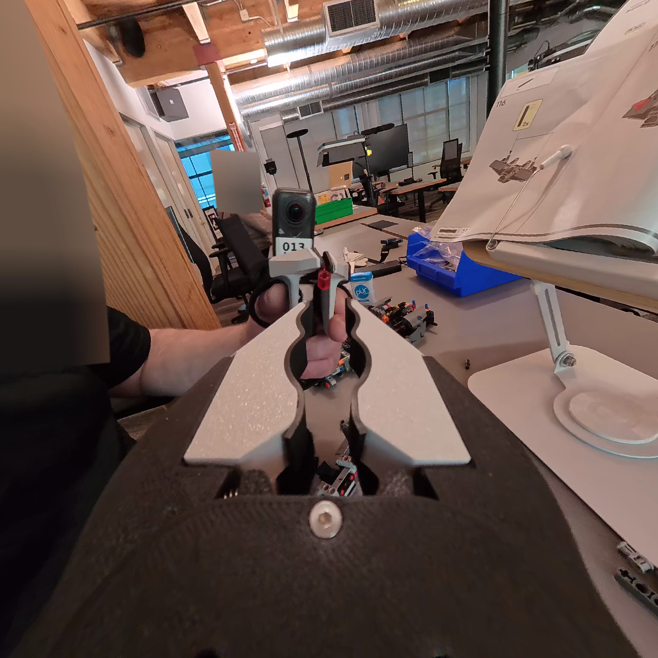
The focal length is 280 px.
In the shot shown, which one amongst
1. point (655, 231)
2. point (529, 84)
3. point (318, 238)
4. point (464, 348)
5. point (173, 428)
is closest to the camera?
point (173, 428)

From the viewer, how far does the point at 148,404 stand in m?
0.487

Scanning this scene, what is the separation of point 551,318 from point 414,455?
12.33 inches

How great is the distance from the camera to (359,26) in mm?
3539

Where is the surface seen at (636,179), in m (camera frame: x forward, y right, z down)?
(0.165, 0.184, -0.089)

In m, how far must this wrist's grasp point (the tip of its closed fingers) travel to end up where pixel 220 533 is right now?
0.118

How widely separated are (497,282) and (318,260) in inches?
20.71

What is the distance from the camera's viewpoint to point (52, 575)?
187mm

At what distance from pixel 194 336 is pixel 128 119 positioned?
5.147m

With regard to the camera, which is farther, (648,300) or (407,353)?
(648,300)

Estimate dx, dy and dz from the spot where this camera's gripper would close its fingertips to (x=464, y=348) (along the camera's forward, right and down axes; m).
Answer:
(0.265, 0.204, 0.045)

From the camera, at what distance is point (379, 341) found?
0.102 meters

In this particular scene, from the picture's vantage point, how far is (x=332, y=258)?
0.548 ft

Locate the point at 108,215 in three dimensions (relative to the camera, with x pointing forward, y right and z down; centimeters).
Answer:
(52.2, -41.7, -21.4)

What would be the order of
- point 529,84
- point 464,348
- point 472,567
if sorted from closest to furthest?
point 472,567 < point 529,84 < point 464,348

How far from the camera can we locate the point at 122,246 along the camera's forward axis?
54.8cm

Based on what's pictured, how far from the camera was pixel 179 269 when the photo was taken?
0.650 m

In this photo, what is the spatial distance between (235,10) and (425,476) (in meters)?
5.910

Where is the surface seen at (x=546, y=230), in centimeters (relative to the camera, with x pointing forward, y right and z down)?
(21.6, 17.0, -7.7)

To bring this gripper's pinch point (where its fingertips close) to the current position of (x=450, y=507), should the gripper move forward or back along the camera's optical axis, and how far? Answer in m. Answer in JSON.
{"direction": "back", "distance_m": 0.098}

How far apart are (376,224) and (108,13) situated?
4.796 m

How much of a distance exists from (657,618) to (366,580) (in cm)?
25.9

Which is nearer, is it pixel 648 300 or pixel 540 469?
pixel 648 300

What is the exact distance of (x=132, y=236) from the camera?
21.42 inches

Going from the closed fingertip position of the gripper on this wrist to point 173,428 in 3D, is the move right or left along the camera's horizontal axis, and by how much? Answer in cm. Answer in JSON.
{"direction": "left", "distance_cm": 4.0}

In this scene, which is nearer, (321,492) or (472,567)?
(472,567)

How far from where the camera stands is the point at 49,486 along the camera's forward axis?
0.669 ft
